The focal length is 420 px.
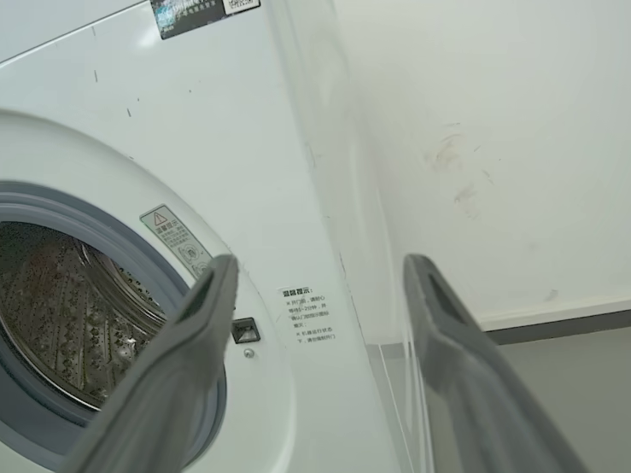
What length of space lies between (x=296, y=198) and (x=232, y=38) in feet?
0.35

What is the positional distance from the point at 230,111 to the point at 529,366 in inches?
34.29

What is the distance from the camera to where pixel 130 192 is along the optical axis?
1.067 feet

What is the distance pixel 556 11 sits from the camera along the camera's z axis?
0.73 metres

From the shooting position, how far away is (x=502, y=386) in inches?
2.94

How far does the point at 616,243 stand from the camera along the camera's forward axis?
84.9 centimetres

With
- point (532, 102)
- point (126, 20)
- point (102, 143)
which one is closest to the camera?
point (126, 20)

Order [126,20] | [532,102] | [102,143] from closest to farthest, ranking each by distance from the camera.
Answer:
[126,20] < [102,143] < [532,102]

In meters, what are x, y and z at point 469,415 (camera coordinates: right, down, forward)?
(0.028, 0.032, 0.075)

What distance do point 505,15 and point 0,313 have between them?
91.5 cm

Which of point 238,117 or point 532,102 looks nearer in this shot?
point 238,117

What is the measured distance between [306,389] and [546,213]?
72.1cm

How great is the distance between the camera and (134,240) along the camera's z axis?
34.4cm

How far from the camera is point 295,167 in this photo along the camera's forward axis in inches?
10.96

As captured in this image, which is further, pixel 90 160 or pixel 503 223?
pixel 503 223

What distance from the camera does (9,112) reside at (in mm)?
301

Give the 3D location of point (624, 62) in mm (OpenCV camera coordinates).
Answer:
(551, -310, 742)

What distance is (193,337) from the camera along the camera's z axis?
8.3 centimetres

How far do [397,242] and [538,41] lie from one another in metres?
0.46

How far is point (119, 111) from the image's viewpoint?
28.5 cm

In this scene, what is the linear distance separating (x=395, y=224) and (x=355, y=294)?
0.61m

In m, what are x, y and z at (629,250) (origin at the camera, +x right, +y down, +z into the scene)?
(0.640, 0.029, 0.848)

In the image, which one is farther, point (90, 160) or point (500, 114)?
point (500, 114)
